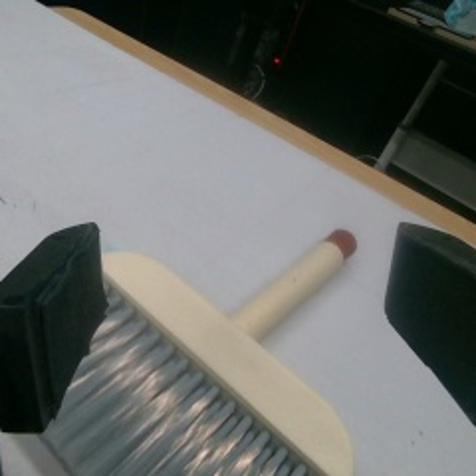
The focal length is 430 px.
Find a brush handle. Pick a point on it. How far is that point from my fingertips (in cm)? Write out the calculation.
Where the fingertips would meet: pixel (245, 270), depth: about 11.2 cm
Brush handle: pixel (292, 288), depth: about 25.8 cm
Forward = object depth - fingertip depth = 25.8 - 11.2 = 14.6 cm
Right of the fingertips: about 4.0 cm
Down from the fingertips: about 2.1 cm
Straight-line distance = sqrt(forward^2 + right^2 + down^2) = sqrt(14.6^2 + 4.0^2 + 2.1^2) = 15.3 cm
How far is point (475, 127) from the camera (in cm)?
144.1
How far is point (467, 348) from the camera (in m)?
0.077
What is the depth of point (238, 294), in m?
0.271
